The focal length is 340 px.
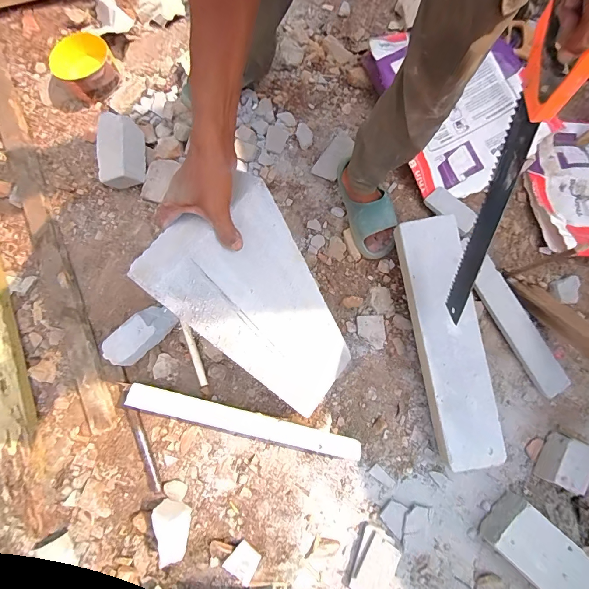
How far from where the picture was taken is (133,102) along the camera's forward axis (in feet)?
3.394

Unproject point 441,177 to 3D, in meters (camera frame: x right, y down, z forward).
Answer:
(0.419, -0.334, 0.980)

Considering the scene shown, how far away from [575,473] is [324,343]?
65.2 centimetres

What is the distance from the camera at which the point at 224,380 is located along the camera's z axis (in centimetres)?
92.8

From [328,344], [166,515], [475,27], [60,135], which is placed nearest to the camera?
[475,27]

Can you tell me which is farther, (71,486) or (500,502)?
(71,486)

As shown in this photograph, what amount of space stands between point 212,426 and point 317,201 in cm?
68.0

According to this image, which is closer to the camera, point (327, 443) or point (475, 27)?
point (475, 27)

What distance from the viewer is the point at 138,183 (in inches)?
38.28

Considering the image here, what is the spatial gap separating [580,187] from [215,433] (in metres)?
1.220

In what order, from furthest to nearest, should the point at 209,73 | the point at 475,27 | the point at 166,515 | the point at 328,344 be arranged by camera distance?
the point at 166,515
the point at 328,344
the point at 475,27
the point at 209,73

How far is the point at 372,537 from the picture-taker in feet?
2.699

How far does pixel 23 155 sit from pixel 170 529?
1.122m

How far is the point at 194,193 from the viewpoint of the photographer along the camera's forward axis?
1.288 feet

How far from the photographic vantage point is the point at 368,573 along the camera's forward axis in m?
0.798

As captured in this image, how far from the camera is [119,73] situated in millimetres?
1041

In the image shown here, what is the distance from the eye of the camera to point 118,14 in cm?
107.5

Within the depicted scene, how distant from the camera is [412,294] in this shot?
84.0 centimetres

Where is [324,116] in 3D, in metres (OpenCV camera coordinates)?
(0.092, -0.545, 1.051)

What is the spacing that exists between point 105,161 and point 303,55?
2.214 feet

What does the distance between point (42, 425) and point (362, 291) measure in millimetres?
963

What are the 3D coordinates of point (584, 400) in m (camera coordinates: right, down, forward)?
(0.749, 0.273, 0.886)

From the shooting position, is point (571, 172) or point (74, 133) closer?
point (571, 172)
